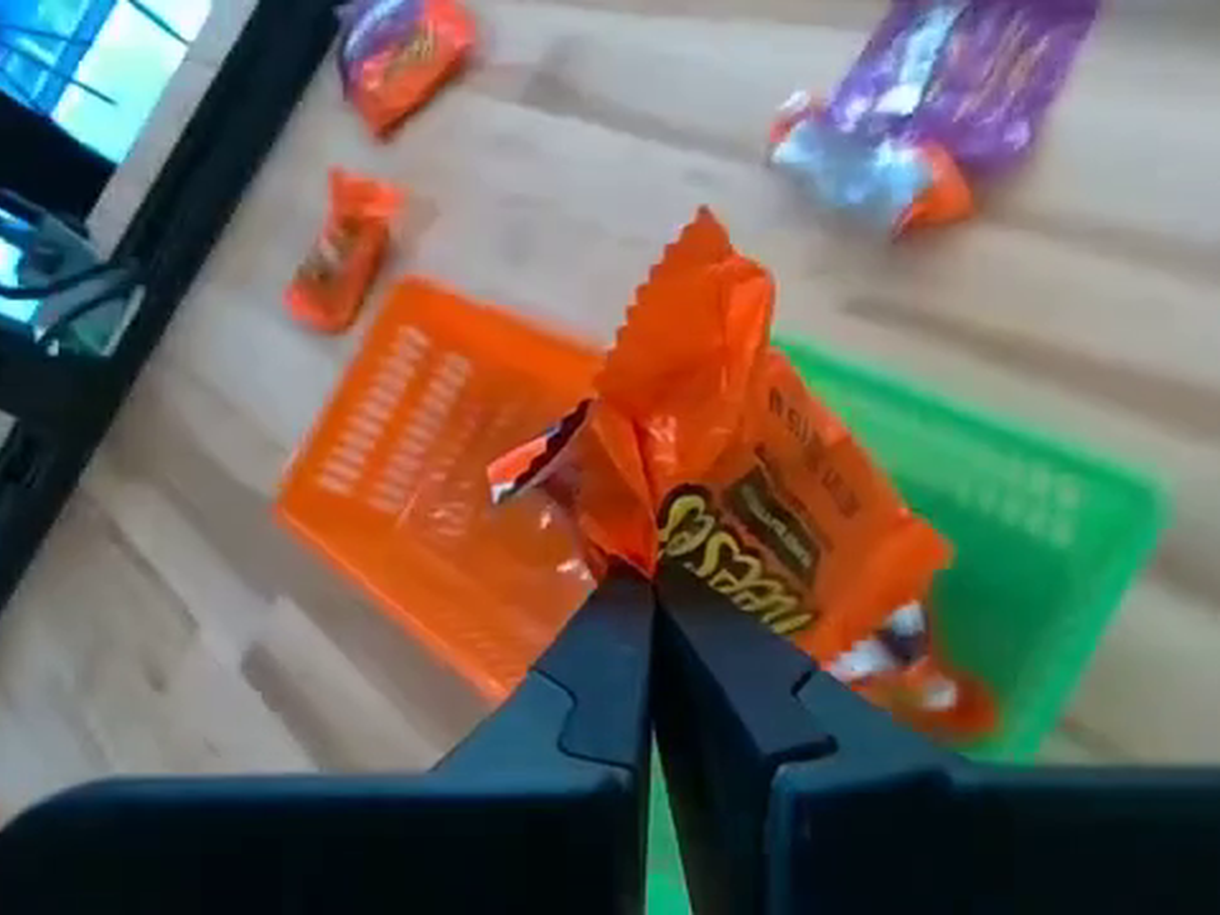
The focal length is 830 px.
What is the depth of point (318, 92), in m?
0.52
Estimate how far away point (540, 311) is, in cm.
36.8
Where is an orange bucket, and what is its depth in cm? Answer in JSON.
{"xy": [461, 382], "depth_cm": 36.4}
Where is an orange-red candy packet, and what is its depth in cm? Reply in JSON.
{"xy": [395, 72], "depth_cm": 46.0}
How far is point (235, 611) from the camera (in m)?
0.41
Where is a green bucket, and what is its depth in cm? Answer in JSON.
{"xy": [1050, 512], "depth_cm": 21.9}
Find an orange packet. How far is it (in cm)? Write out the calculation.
Position in the image: (339, 270)
Edges: (315, 326), (370, 178)
Apparent size = √((370 - 315)² + (326 - 178)²) = 158 px
Physical size ≈ 8.3 cm
Depth = focal length × physical size / apparent size = 830 × 8.3 / 158 = 43.6 cm
